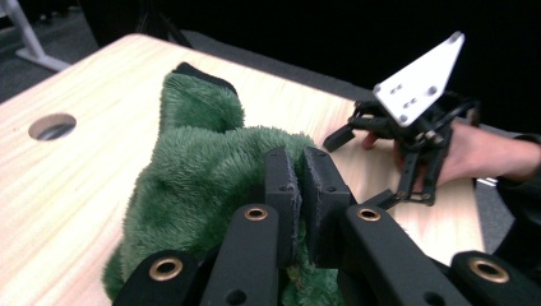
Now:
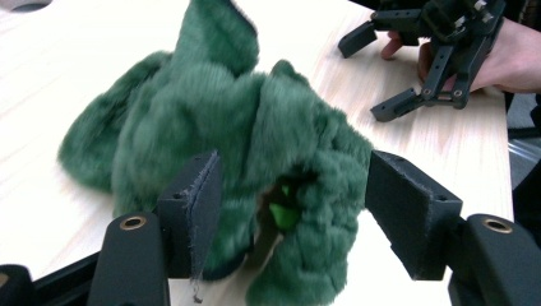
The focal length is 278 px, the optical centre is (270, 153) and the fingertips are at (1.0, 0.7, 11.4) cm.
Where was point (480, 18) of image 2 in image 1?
[433, 140]
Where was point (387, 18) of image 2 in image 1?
[361, 123]
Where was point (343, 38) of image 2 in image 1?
[327, 139]
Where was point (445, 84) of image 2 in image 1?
[416, 183]
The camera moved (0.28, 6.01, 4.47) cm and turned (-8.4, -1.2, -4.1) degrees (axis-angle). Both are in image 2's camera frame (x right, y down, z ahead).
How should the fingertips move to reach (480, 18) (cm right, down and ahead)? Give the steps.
Match in image 1: (433, 140)
Lens distortion: small
Without the rotation = (433, 140) rotated by (8.4, 1.2, 4.1) degrees = (445, 111)
Shift in y = 111 - 18 = 93 px
Pixels from centre = 111 - 153 = -42 px
Depth = (focal length * move down - pixels from centre * move ahead) / shift = (278 * 6.01 - (-42) * 4.47) / 93 = (1670.78 - (-187.74)) / 93 = 1858.52 / 93 = 20.0 cm
Right of the camera: about 15.3 cm
Down from the camera: about -9.8 cm
From the fingertips = (right, down, depth) - fingertips = (15.3, -9.8, 20.0) - (1.0, 0.7, 11.4) = (14.3, -10.5, 8.6) cm
Between the fingers? no
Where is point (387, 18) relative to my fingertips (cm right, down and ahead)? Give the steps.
Match in image 1: (361, 123)
Lens distortion: small
Without the rotation = (361, 123) rotated by (8.4, 1.2, 4.1) degrees = (373, 88)
Shift in y = 88 - 18 = 70 px
Pixels from centre = 88 - 153 = -65 px
Depth = (focal length * move down - pixels from centre * move ahead) / shift = (278 * 6.01 - (-65) * 4.47) / 70 = (1670.78 - (-290.55)) / 70 = 1961.33 / 70 = 28.0 cm
Right of the camera: about 11.9 cm
Down from the camera: about -13.7 cm
From the fingertips = (right, down, depth) - fingertips = (11.9, -13.7, 28.0) - (1.0, 0.7, 11.4) = (10.9, -14.4, 16.6) cm
Between the fingers? no
